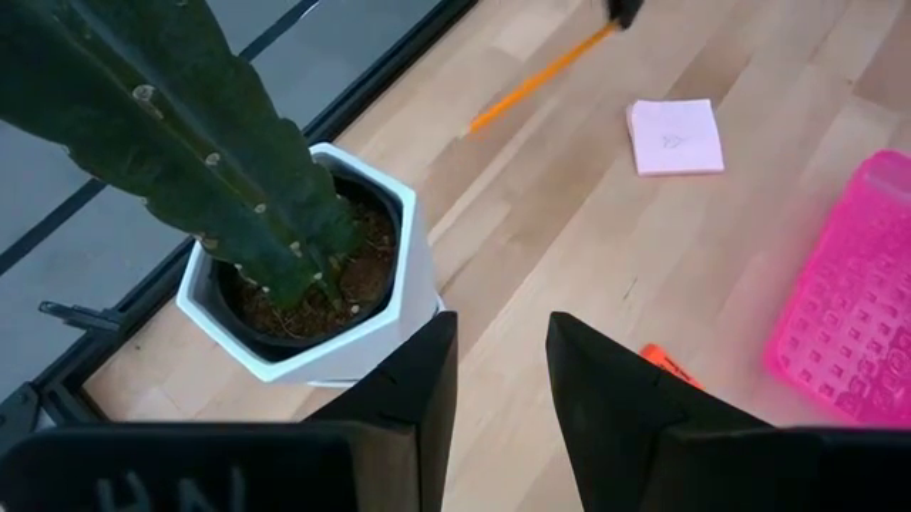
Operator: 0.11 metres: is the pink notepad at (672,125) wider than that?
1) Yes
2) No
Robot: 2
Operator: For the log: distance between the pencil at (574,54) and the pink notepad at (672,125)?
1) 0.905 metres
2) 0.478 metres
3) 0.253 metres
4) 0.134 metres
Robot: 4
